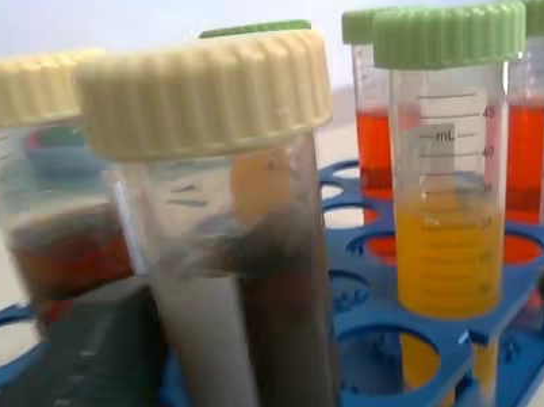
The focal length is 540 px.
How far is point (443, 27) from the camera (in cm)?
10.7
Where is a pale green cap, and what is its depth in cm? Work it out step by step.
Pixel: (466, 35)
Edges: (374, 42), (524, 31)
Apparent size = √((524 − 374)² + (42 − 31)²) = 150 px
True size ≈ 3.2 cm
Depth = focal length × true size / apparent size = 540 × 3.2 / 150 = 11.5 cm
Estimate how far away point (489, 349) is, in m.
0.142
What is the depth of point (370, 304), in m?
0.151
